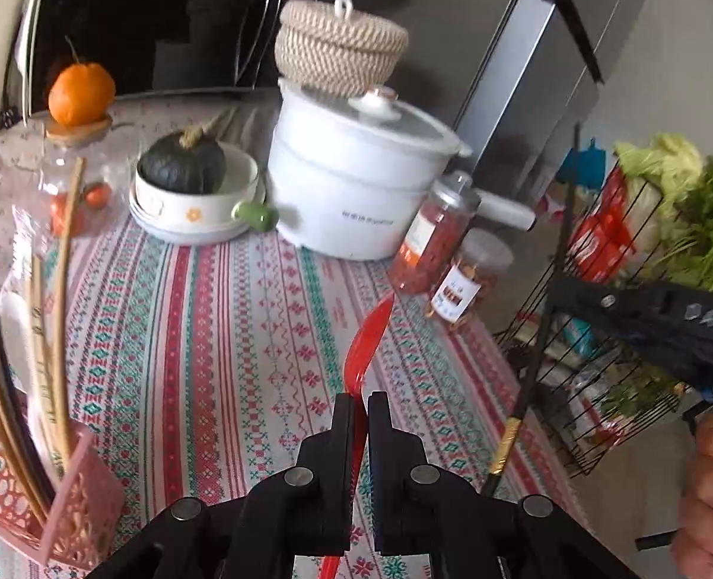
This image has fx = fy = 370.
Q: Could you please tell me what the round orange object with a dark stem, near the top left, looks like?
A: A small pumpkin or orange fruit
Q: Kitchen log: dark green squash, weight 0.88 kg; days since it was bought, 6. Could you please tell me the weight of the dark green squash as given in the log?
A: 0.88 kg
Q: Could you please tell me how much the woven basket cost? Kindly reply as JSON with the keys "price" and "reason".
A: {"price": null, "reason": "The photo doesn't show what the basket cost, so I can't tell."}
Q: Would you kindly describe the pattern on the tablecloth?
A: Colourful stripes with geometric motifs
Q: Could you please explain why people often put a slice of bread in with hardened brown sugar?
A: The sugar takes up moisture from the bread and becomes soft again.
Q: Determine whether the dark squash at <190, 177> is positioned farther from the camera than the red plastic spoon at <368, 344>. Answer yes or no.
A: Yes.
